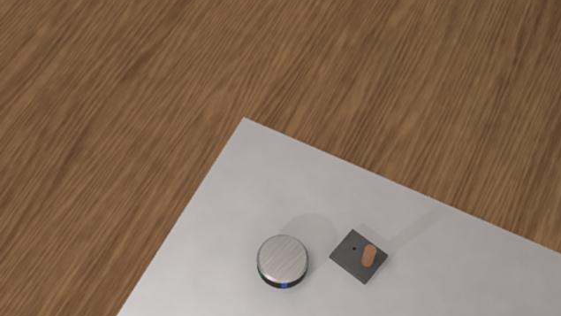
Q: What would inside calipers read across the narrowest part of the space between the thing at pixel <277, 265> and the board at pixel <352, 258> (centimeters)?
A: ~4 centimeters
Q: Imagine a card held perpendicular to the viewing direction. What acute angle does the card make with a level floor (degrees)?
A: ~31°
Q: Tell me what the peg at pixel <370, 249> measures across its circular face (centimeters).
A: ~2 centimeters
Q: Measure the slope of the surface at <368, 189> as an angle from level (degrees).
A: ~0°
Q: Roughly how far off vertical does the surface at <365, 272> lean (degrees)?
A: ~89°
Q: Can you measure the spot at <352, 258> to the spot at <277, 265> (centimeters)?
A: ~13 centimeters
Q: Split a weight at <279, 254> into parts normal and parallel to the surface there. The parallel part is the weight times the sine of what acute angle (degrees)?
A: ~0°
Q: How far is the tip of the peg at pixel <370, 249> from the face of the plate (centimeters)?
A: ~5 centimeters
